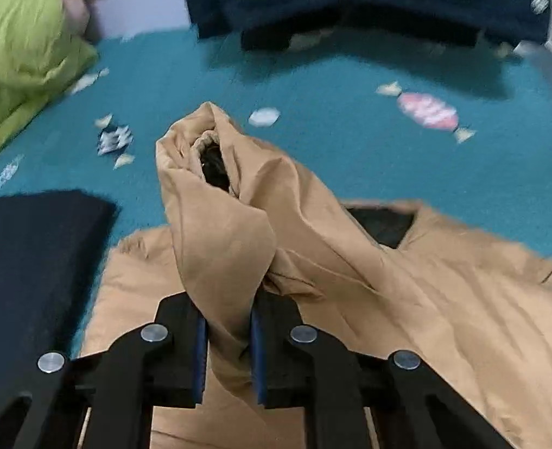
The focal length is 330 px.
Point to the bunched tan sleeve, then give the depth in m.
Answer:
(218,224), 0.093 m

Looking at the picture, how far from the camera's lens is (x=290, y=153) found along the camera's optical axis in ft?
1.402

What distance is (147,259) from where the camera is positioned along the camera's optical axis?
29.9cm

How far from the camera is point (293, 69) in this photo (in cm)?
55.1

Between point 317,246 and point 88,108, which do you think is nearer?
point 317,246

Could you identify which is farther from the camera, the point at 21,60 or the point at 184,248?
the point at 21,60

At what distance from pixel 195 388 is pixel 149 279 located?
24.6 centimetres

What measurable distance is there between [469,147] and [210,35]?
430mm

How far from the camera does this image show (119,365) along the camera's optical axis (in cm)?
6.5

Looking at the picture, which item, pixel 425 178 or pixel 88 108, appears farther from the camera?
pixel 88 108

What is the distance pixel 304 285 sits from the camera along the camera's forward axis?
0.121 metres

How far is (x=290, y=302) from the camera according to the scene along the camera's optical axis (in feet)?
0.320

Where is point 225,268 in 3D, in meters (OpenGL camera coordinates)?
(-0.014, -0.012, -0.092)

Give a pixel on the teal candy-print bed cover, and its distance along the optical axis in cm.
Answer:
(278,88), 51.8 cm

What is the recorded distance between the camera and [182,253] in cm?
9.4

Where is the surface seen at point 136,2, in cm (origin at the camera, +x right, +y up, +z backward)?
(-35.5, 58.7, -69.0)

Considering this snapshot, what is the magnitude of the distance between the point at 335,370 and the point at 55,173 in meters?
0.552

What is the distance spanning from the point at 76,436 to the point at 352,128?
1.494ft

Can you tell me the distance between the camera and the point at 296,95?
50.2 cm
